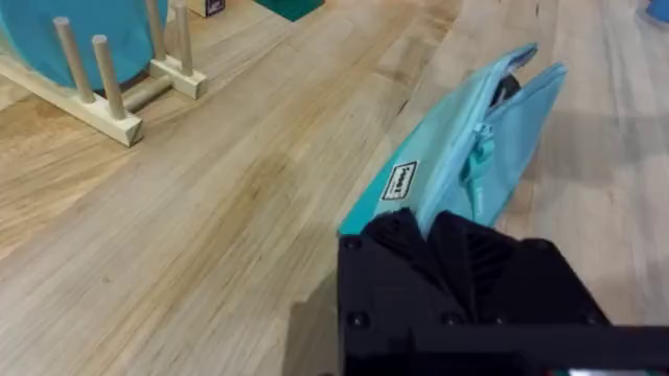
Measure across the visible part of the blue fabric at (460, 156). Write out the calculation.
Real size: about 7.8 cm
Opposite edges: (419, 124), (509, 194)
Size in the image = sqrt((509 - 419)^2 + (194 - 124)^2) = 114 px
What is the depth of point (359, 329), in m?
0.11
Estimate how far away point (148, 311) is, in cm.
20.0
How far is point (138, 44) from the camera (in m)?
0.28
